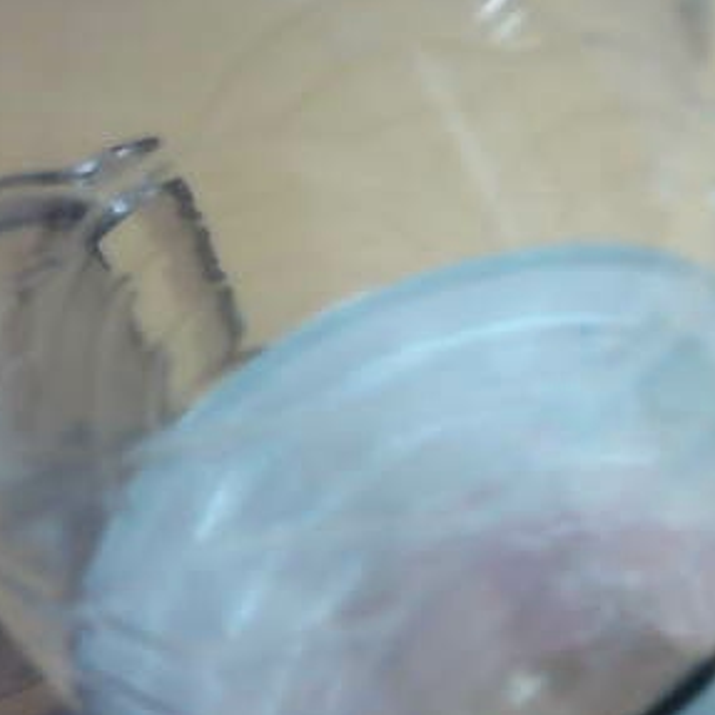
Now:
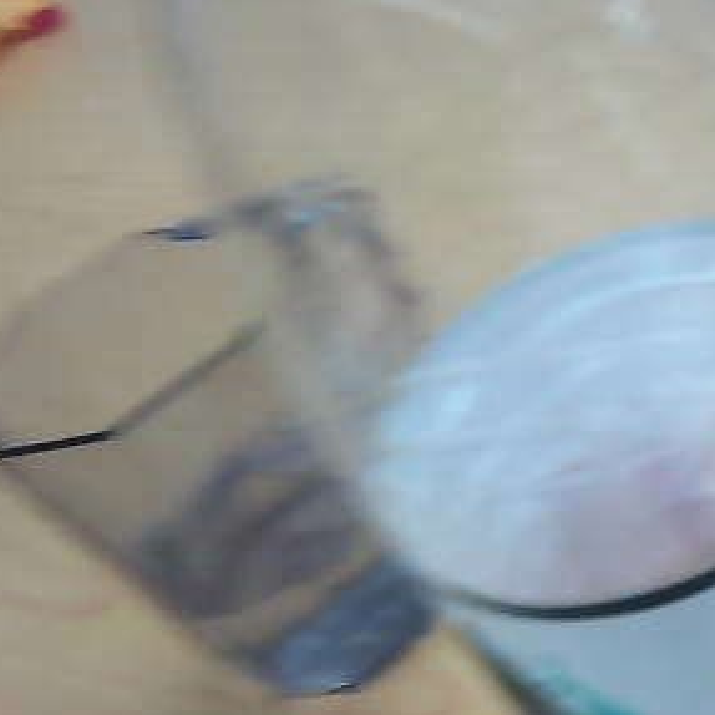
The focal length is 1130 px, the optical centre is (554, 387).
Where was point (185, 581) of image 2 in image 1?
out of view
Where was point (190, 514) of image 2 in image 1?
out of view
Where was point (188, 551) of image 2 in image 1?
out of view
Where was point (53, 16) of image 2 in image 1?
out of view
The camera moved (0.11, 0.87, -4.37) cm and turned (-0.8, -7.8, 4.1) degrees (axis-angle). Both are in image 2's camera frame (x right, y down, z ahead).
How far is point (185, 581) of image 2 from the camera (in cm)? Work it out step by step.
Match in image 1: out of view, so can't triangulate
Estimated depth ≈ 24.9 cm
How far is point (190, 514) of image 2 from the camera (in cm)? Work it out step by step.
Match in image 1: out of view, so can't triangulate
Estimated depth ≈ 23.7 cm
